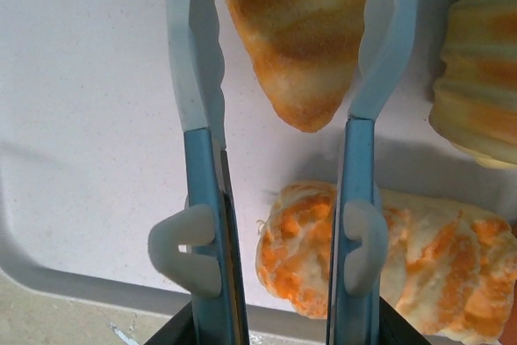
Input: How far must the fingertips go to be at the golden croissant located at <303, 46>?
Output: 9 centimeters
